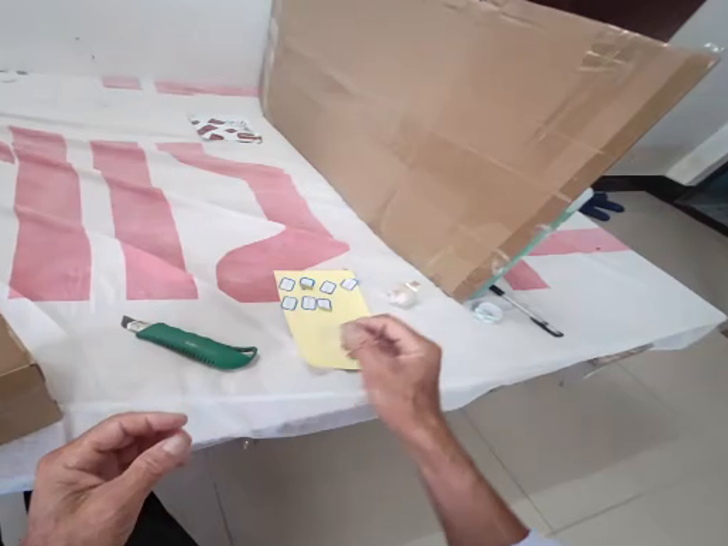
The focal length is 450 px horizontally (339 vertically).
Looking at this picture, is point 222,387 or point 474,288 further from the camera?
point 474,288

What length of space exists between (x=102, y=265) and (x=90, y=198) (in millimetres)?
195

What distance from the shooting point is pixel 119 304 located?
49.1 centimetres

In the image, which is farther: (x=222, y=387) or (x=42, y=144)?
(x=42, y=144)

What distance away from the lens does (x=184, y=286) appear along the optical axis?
1.775 ft

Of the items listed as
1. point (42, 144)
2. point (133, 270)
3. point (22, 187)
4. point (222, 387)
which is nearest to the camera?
point (222, 387)

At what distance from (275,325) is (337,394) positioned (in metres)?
0.128

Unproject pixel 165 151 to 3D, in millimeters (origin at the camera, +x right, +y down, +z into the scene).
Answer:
(-369, -301, 788)

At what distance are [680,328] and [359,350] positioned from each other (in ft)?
2.259

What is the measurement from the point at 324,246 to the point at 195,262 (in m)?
0.204

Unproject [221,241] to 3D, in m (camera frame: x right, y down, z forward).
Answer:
(-0.210, -0.062, 0.630)

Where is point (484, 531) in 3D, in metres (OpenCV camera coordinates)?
(0.086, 0.249, 0.338)

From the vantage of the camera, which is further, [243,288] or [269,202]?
[269,202]

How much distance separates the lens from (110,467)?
0.272m

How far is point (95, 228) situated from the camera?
57.5cm

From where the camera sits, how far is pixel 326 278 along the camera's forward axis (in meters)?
0.637

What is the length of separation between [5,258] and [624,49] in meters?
0.701

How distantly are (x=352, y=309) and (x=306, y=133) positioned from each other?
1.623ft

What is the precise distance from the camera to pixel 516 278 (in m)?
0.782

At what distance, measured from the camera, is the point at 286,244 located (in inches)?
26.29

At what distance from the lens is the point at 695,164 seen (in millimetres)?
2535

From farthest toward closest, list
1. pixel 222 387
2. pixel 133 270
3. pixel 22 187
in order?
1. pixel 22 187
2. pixel 133 270
3. pixel 222 387

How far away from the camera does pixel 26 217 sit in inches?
21.97
